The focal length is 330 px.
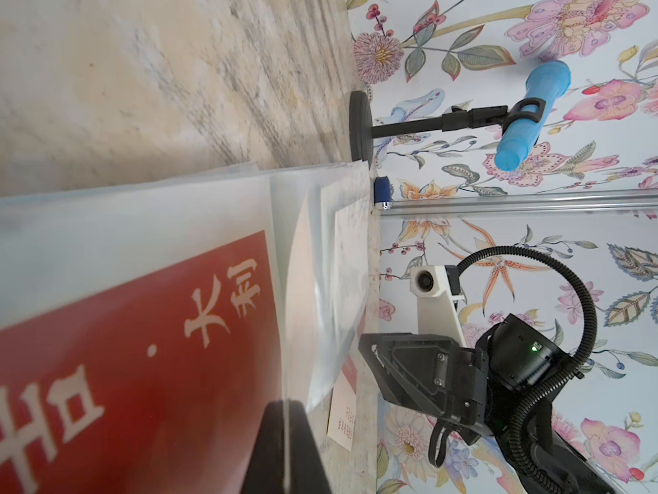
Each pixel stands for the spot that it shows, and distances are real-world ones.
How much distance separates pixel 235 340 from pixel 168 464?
4.0cm

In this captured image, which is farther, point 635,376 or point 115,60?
point 635,376

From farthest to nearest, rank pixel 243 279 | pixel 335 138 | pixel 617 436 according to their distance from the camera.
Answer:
pixel 617 436 → pixel 335 138 → pixel 243 279

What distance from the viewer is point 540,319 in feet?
2.63

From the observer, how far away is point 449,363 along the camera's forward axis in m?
0.32

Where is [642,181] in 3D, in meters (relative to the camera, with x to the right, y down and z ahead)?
(0.649, -0.132, 0.786)

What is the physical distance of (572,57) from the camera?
0.50 meters

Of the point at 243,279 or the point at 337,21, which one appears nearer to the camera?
the point at 243,279

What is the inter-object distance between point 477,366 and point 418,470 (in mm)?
560

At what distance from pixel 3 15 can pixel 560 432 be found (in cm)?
93.3

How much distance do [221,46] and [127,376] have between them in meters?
0.13

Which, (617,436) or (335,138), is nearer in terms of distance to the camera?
(335,138)

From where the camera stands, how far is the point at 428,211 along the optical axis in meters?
0.92

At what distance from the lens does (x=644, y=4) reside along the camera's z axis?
43.4cm

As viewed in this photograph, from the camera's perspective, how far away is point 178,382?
0.09m

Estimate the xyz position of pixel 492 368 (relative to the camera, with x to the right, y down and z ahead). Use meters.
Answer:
(0.166, 0.117, 0.376)

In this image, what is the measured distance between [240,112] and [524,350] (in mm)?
354

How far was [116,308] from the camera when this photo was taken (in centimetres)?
7.3

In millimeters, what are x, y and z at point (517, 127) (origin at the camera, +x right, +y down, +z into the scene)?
(207, -126, 398)

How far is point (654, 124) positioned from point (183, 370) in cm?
81.7

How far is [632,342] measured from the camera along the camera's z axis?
2.490 feet

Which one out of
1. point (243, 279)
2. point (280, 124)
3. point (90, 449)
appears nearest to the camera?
point (90, 449)

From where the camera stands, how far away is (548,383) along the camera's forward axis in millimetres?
360
